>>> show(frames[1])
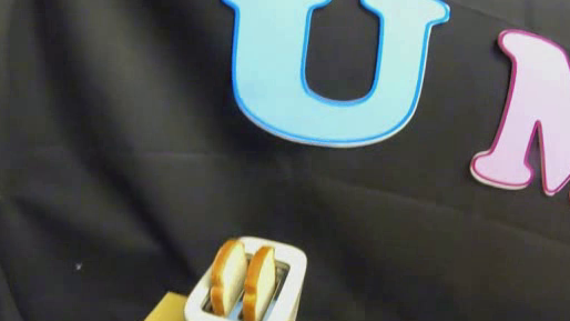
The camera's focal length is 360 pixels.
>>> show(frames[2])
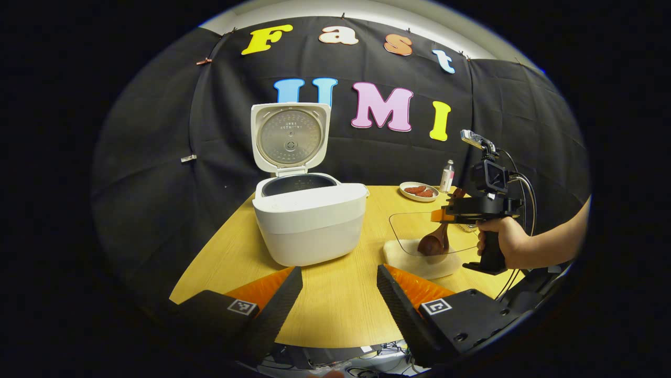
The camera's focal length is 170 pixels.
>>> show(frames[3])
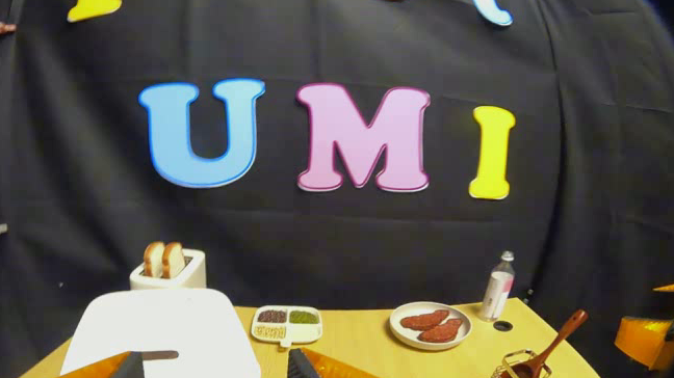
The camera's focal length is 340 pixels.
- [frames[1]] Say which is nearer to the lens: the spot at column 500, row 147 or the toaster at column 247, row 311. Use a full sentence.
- It looks like the toaster at column 247, row 311 is nearer.
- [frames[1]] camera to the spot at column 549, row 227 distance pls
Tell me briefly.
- 47.4 centimetres.
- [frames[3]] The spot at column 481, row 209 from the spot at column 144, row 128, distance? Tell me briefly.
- They're about 95.9 centimetres apart.
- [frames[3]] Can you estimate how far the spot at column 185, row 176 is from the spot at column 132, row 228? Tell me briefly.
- I get 22.1 centimetres.
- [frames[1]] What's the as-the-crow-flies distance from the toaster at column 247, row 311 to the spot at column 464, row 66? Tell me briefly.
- About 49.3 centimetres, straight-line.
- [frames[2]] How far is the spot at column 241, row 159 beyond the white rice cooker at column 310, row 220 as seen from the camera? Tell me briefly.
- The gap is 50.5 centimetres.
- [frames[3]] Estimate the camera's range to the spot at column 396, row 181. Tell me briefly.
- Estimated at 84.8 centimetres.
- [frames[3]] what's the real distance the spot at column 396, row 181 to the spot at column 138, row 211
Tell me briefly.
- It's about 67.9 centimetres.
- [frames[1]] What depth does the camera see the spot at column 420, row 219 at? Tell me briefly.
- The depth is 52.1 centimetres.
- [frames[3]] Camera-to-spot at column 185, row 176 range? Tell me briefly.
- That's 76.9 centimetres.
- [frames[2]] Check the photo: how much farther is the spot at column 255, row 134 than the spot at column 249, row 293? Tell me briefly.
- By about 33.1 centimetres.
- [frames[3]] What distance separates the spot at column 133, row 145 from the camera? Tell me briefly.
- That's 73.7 centimetres.
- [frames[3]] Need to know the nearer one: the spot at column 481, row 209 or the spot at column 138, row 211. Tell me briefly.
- Looks like the spot at column 138, row 211.
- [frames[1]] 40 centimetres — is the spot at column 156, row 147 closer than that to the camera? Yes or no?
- No
